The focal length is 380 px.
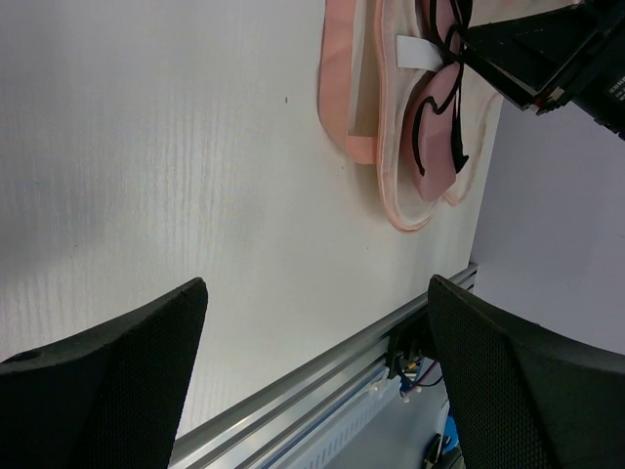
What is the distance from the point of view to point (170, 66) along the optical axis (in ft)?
0.563

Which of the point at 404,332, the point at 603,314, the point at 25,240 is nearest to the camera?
the point at 25,240

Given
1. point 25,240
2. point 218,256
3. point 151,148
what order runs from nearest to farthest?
point 25,240
point 151,148
point 218,256

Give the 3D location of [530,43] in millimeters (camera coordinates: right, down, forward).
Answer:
(170, -154, 302)

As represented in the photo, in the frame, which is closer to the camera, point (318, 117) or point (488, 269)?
point (318, 117)

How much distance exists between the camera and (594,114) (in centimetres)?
31.8

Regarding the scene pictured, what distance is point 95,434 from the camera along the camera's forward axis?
0.076 metres

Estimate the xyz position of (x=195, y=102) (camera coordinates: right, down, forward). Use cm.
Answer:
(-6.0, -6.6, 18.6)

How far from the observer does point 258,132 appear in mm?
224

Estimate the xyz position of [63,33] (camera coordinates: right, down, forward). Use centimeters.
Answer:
(-9.2, -7.3, 13.7)

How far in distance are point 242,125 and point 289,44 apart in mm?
60

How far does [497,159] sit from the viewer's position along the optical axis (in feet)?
2.422

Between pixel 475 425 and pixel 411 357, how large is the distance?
1.413 feet

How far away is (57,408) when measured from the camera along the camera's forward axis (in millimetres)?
65

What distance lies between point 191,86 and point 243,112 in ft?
0.116

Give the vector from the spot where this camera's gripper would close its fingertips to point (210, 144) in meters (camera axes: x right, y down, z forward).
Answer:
(-0.054, -0.067, 0.049)

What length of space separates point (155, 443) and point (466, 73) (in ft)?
1.679

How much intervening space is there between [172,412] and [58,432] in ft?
0.170

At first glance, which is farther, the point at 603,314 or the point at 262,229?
the point at 603,314

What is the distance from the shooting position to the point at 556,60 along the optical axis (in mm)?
294

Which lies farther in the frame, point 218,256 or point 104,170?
point 218,256

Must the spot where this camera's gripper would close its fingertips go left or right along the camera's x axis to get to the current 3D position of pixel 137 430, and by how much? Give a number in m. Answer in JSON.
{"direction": "left", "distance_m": 0.043}

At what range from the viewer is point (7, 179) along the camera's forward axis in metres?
0.133

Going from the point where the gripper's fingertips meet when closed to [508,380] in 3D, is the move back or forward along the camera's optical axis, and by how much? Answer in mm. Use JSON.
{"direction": "back", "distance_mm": 65}

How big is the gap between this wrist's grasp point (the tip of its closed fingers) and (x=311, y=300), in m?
0.166

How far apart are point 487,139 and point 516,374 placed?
63.7 cm

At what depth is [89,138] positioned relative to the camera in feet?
0.495
